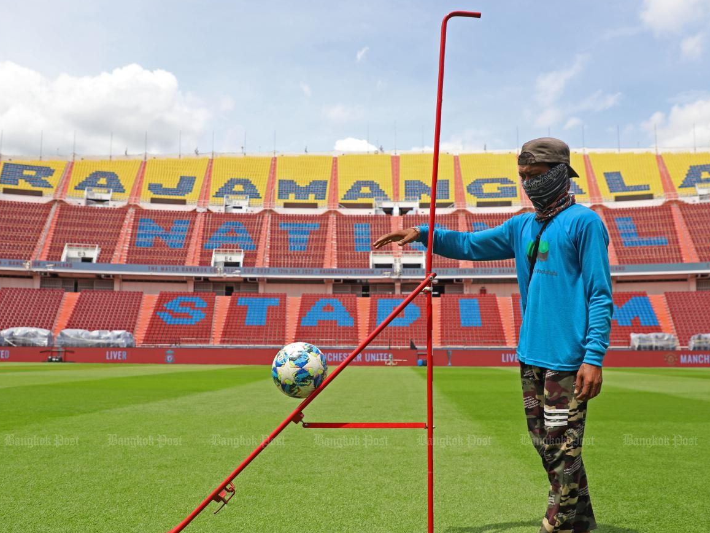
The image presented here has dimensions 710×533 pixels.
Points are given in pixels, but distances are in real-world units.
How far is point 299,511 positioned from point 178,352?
24.8 meters

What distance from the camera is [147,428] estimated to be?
7.65 metres

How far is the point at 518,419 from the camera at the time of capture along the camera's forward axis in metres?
8.81

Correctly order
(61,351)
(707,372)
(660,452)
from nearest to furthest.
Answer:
1. (660,452)
2. (707,372)
3. (61,351)

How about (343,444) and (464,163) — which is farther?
(464,163)

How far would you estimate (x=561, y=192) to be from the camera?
332 cm

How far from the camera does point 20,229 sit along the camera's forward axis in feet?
131

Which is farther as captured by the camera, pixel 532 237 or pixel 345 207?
pixel 345 207

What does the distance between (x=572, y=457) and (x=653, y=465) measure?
133 inches

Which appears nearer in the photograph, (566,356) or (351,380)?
(566,356)

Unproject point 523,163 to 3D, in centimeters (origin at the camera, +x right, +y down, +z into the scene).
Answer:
(107, -65, 336)

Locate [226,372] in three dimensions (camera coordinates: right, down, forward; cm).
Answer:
(-496, 410, 2016)

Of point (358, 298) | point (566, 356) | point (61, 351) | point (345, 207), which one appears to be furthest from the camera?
point (345, 207)

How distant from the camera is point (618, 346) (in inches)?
1273

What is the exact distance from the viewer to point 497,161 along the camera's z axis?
49425 mm

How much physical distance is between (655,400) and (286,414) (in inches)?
325

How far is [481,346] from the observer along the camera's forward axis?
109 ft

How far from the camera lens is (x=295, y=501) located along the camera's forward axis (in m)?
4.32

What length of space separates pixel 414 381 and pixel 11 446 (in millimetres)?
12009

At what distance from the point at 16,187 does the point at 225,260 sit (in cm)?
2027

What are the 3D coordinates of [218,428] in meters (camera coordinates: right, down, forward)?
(-2.03, 2.41, 7.71)

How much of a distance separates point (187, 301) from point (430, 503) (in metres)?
36.2

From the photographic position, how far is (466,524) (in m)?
3.83
